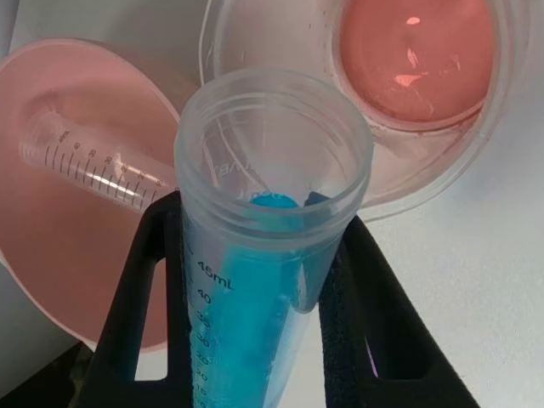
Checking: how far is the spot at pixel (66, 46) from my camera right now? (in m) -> 0.215
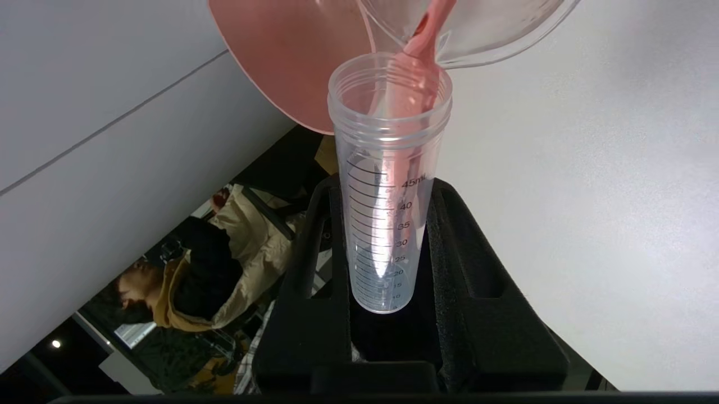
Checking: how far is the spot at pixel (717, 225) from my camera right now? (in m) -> 0.206
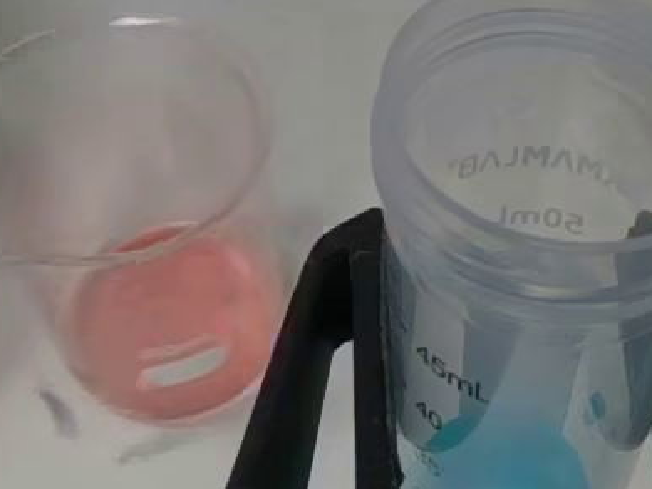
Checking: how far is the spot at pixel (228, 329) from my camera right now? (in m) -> 0.366
